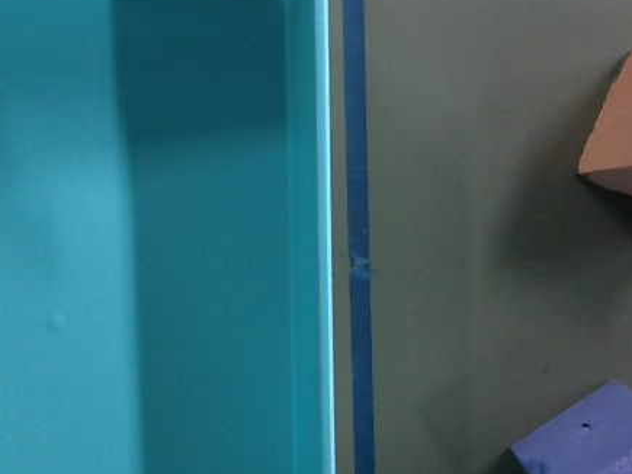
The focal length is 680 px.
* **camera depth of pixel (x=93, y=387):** 314 mm
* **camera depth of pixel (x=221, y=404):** 318 mm
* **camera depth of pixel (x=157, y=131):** 309 mm
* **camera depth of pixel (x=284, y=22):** 310 mm
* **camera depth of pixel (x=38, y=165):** 307 mm
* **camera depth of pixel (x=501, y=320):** 323 mm
